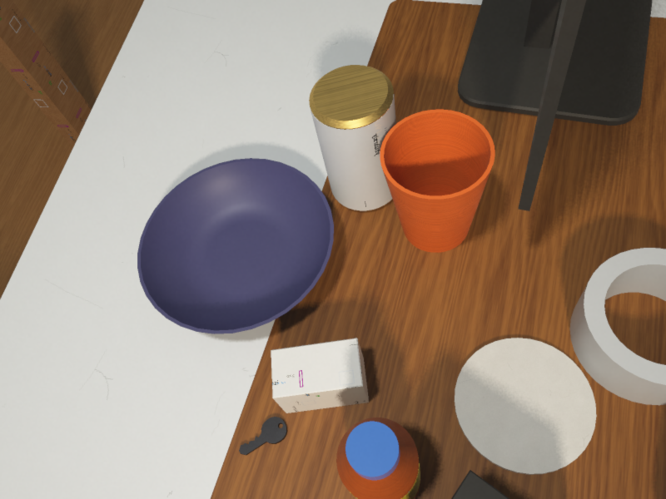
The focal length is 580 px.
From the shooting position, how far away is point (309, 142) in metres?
0.586

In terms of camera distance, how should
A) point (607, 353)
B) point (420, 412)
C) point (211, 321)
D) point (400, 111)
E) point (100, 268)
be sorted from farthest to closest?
point (400, 111) → point (100, 268) → point (211, 321) → point (420, 412) → point (607, 353)

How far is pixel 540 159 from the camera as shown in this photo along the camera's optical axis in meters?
0.356

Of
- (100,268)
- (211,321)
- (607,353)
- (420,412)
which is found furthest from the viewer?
(100,268)

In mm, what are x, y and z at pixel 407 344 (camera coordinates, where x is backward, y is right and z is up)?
(-467, 60, -77)

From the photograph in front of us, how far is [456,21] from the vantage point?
0.640 m

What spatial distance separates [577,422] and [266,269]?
0.277 meters

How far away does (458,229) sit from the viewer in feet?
1.538

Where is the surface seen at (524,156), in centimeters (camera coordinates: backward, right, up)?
(-53.9, 17.9, 8.6)

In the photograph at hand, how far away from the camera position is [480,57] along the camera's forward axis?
59.4cm

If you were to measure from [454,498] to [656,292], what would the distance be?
249mm

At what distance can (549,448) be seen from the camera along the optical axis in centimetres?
41.0

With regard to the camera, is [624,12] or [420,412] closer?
[420,412]

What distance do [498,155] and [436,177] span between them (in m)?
0.079

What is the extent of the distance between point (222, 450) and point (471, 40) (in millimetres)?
470

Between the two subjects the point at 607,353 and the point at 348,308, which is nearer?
the point at 607,353

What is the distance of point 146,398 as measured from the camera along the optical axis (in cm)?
47.8

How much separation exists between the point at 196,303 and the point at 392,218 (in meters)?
0.190

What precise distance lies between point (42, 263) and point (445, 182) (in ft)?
1.283

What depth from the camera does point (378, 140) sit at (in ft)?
1.488

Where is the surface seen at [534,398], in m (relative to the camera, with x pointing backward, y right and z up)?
(-0.428, 0.149, -0.111)

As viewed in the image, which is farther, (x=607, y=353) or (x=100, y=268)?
(x=100, y=268)

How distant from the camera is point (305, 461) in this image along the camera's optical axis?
0.435 meters
